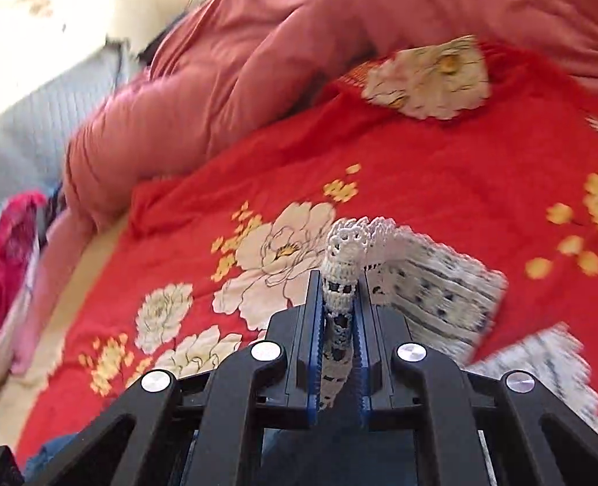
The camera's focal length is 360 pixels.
Say whether the red floral bedspread @ (456,185) is located less than 21 inches from the camera that shot this.
yep
distance camera the surface at (359,247)
Use a full sentence.
From the lens, the surface at (359,247) is about 4.2 inches away.
Tell me which of the surface at (270,178) and the surface at (479,166) sits nearer to the lens. Use a full sentence.
Between the surface at (270,178) and the surface at (479,166), the one closer to the camera is the surface at (479,166).
The surface at (125,206) is how far from the camera? Use a full sentence.
Looking through the camera, the surface at (125,206) is about 32.8 inches away.
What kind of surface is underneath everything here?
It is a bright red fabric printed with cream and yellow flowers, like a bedspread.
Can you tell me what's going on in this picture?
A black two-fingered gripper is pinching a piece of white, lacy fabric above a red floral cloth, with a bunched-up pink cover behind it.
